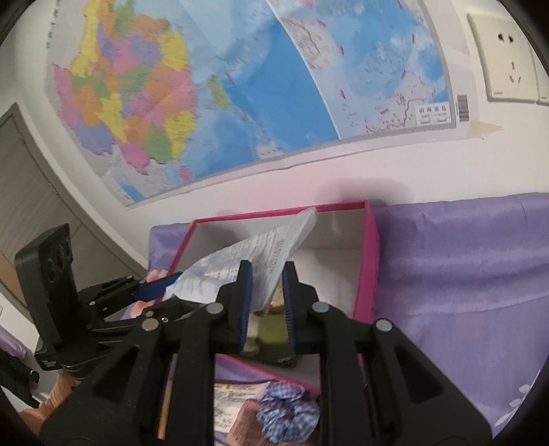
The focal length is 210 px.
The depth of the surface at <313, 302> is 3.3 inches.
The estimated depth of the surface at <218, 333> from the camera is 2.7 inches.
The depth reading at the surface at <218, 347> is 2.6 inches.
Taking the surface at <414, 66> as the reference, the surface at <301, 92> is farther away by 2.8 inches.
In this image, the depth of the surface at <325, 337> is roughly 2.5 inches.
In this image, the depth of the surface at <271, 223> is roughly 11.0 inches.
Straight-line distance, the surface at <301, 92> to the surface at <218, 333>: 8.2 inches.
